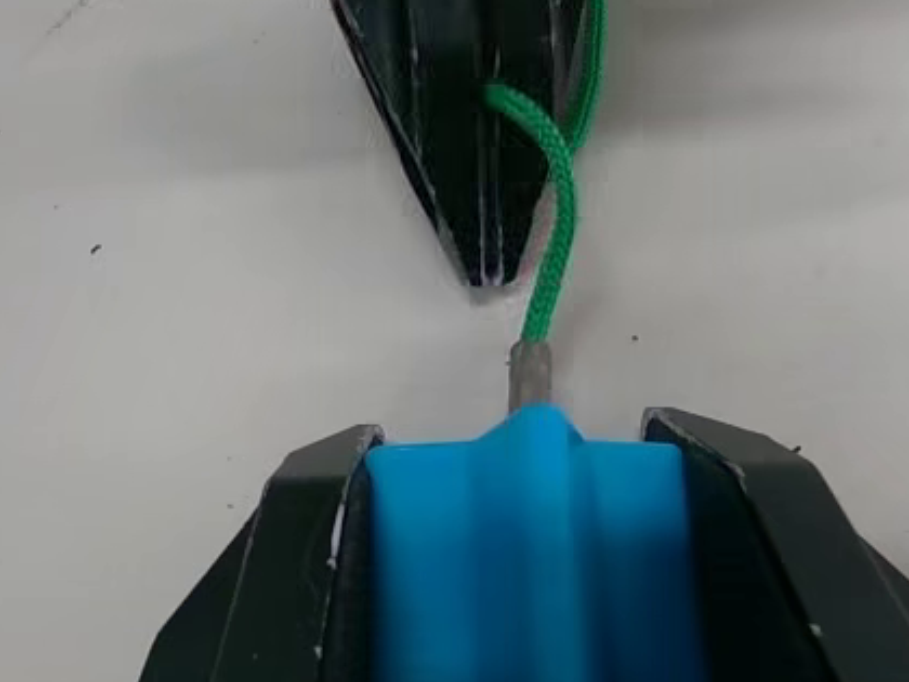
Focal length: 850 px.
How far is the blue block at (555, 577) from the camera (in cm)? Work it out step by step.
Actual span ≈ 2.9 cm
Edge pixels: (376, 583), (692, 573)
Span in the image = √((692 − 376)² + (583 − 573)²) = 316 px
Depth = focal length × actual span / span in the image = 850 × 2.9 / 316 = 7.8 cm
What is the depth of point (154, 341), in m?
0.111
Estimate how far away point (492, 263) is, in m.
0.106
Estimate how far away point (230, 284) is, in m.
0.113
